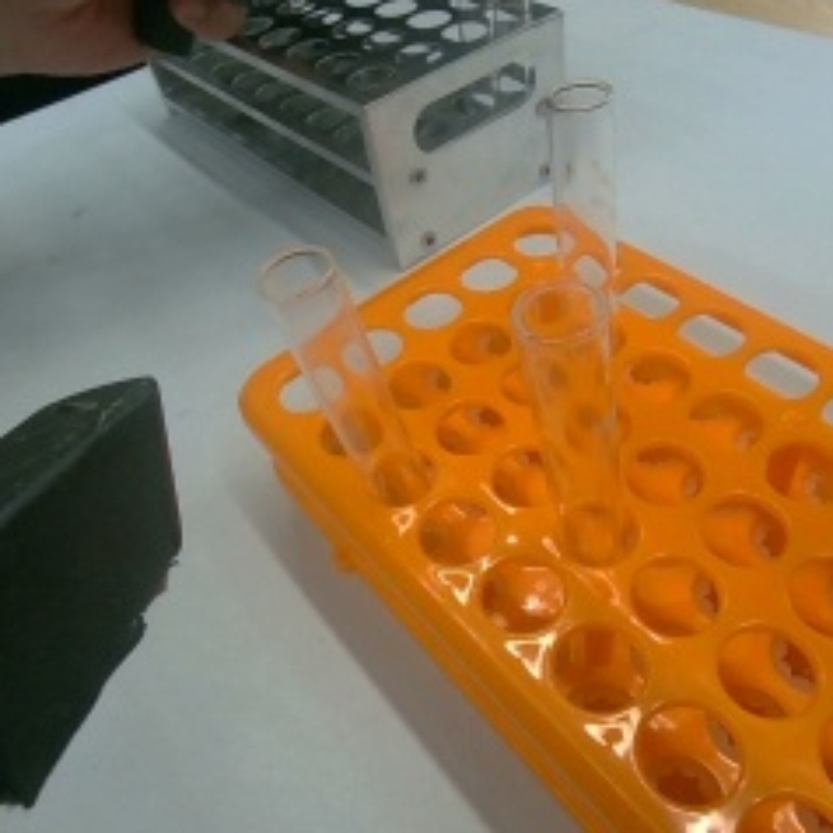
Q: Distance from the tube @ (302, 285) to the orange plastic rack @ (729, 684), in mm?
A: 110mm
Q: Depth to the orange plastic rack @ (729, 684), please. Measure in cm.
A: 15cm
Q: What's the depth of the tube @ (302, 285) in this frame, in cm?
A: 14cm
